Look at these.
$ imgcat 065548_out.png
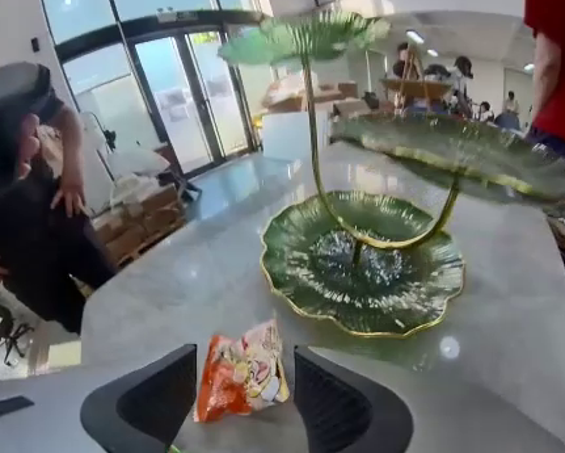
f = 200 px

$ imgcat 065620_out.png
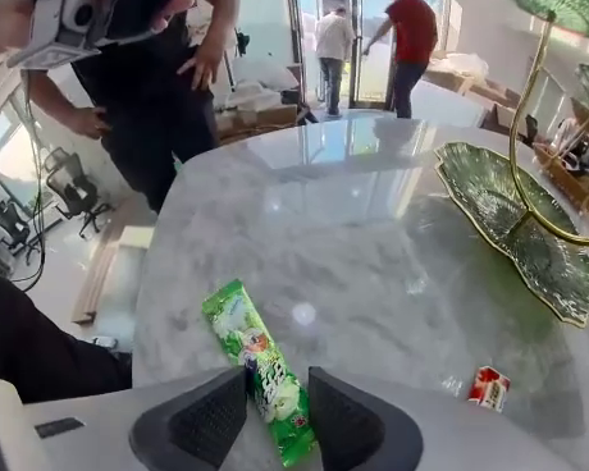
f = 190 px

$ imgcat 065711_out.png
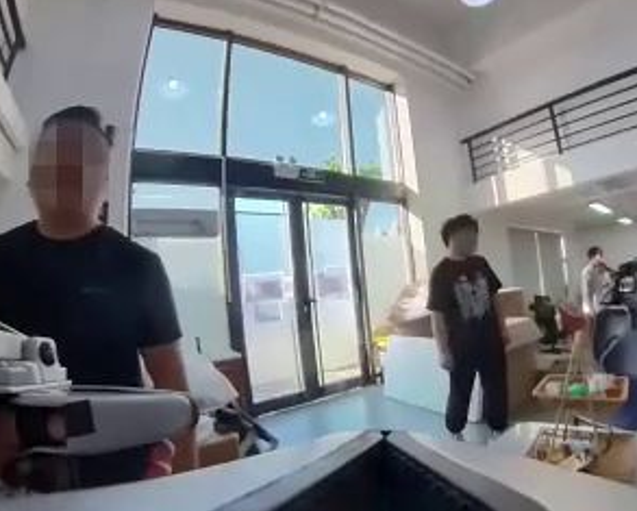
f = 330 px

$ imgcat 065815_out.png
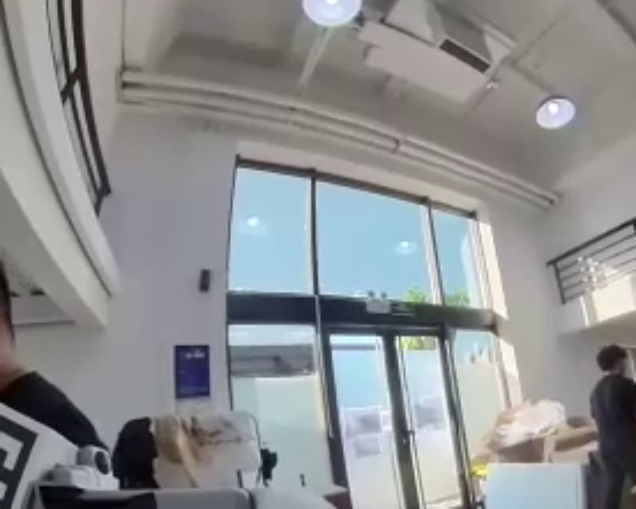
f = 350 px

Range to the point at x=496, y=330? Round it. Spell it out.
Four hundred twenty-three centimetres.
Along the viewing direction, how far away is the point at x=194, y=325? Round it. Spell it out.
Three hundred nineteen centimetres.
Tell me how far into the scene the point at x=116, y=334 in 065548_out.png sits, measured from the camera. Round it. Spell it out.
Nineteen centimetres.
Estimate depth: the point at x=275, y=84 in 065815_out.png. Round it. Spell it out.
Four hundred fifty-four centimetres.
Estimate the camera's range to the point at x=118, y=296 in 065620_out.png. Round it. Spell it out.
Ninety-six centimetres.
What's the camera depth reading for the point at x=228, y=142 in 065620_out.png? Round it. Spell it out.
One hundred fifty-one centimetres.
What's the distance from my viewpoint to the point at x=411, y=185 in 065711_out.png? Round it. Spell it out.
Four hundred forty-one centimetres.
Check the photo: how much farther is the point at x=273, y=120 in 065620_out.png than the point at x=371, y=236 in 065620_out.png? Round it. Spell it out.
One hundred thirty-nine centimetres.
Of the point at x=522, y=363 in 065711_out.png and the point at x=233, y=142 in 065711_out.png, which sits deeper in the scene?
The point at x=233, y=142 in 065711_out.png.
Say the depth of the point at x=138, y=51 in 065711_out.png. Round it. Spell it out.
Two hundred ninety-one centimetres.
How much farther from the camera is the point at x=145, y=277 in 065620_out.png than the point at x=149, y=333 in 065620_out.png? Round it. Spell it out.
Four centimetres.
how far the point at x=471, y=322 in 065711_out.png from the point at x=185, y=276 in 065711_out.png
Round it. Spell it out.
Two hundred sixty centimetres.
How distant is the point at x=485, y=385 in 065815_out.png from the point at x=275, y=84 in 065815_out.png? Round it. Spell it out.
Four hundred fifty-four centimetres.
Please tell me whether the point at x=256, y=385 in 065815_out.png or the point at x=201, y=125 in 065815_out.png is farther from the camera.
The point at x=201, y=125 in 065815_out.png.
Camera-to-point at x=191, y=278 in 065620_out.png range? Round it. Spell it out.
Fourteen centimetres.
